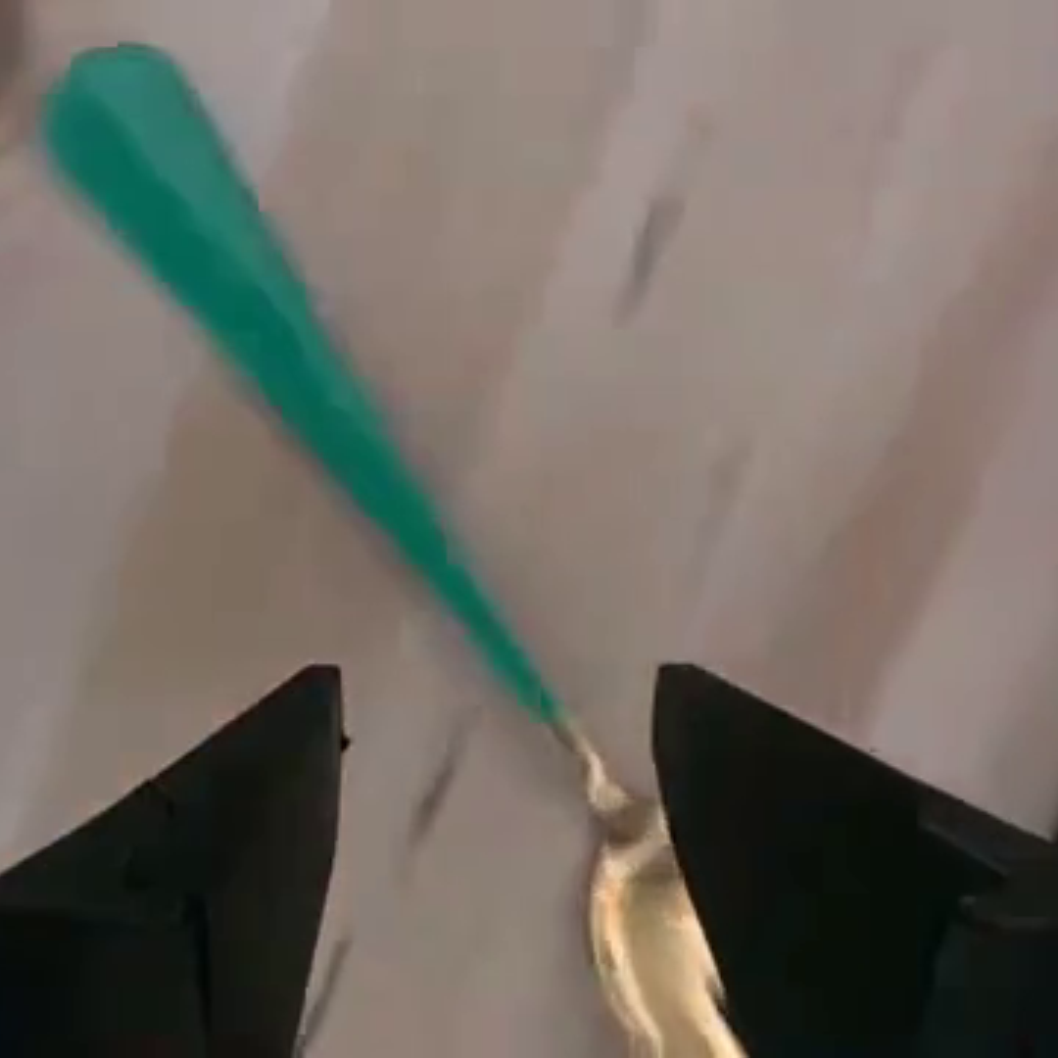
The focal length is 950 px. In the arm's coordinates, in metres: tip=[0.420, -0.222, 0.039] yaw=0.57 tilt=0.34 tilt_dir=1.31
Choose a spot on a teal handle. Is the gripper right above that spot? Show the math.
Teal handle: pixel (127, 130)
Spot straight below the gripper: (409, 627)
Gap right in the picture: about -0.040 m
Gap up in the picture: about 0.069 m
Picture right, in the arm's axes = (cos(yaw), sin(yaw)) = (cos(0.57), sin(0.57)) = (0.842, 0.540)
Picture up, in the arm's axes = (-sin(yaw), cos(yaw)) = (-0.540, 0.842)
Move = gap right * picture right + gap up * picture up = -0.040 * (0.842, 0.540) + 0.069 * (-0.540, 0.842) = (-0.071, 0.036) m
New position = tip + move = (0.420, -0.222) + (-0.071, 0.036) = (0.349, -0.186) m
Length of the move = sqrt((-0.071)^2 + 0.036^2) = 0.080 m
Lined up (within 0.02 m)? 0.080 >= 0.02, so no
